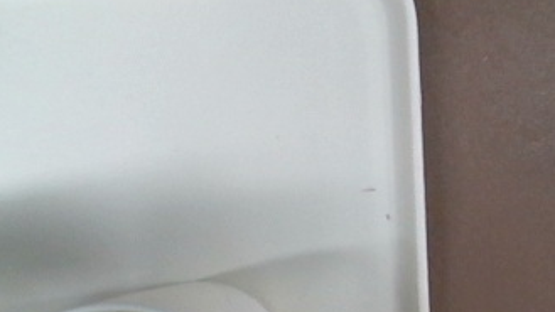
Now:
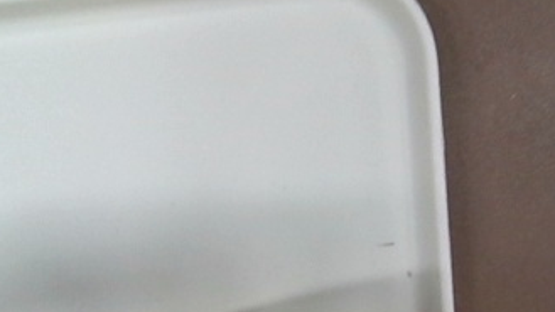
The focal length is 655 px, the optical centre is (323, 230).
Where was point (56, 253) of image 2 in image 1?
[66, 195]
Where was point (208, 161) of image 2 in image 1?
[208, 112]
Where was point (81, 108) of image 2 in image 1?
[92, 61]
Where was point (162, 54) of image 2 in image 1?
[168, 13]
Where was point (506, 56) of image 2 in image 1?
[480, 23]
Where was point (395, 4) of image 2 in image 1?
out of view
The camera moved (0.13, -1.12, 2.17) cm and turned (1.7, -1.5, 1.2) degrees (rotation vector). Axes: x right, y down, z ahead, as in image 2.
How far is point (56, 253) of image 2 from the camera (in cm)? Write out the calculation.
In image 1: (66, 195)
Lens distortion: small
Without the rotation = (66, 195) rotated by (-1.7, 1.5, -1.2) degrees = (85, 220)
Disparity in y = 220 - 253 = -33 px
Pixels from centre = 220 - 230 = -10 px
Depth = (focal length * move down - pixels from centre * move ahead) / disparity = (655 * (-1.12) - (-10) * 2.17) / (-33) = (-733.6 - (-21.7)) / (-33) = -711.9 / (-33) = 21.6 cm
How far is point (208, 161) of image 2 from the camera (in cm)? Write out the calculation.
In image 1: (208, 112)
Lens distortion: small
Without the rotation = (208, 112) rotated by (-1.7, 1.5, -1.2) degrees = (224, 135)
Disparity in y = 135 - 161 = -26 px
Pixels from centre = 135 - 230 = -95 px
Depth = (focal length * move down - pixels from centre * move ahead) / disparity = (655 * (-1.12) - (-95) * 2.17) / (-26) = (-733.6 - (-206.15)) / (-26) = -527.45 / (-26) = 20.3 cm
